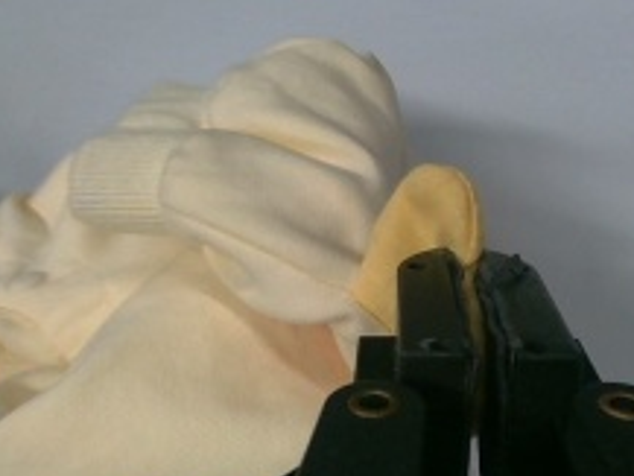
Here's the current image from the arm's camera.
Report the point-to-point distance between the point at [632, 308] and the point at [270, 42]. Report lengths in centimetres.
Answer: I get 21.5 cm.
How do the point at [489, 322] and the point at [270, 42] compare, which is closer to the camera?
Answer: Closer: the point at [489, 322]
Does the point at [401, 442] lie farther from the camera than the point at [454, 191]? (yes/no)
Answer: No.
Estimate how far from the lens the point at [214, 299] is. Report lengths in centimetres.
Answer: It's 16.2 cm away.
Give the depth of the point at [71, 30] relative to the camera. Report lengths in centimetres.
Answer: Maybe 40.8 cm.
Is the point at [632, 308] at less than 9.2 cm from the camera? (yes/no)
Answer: No.
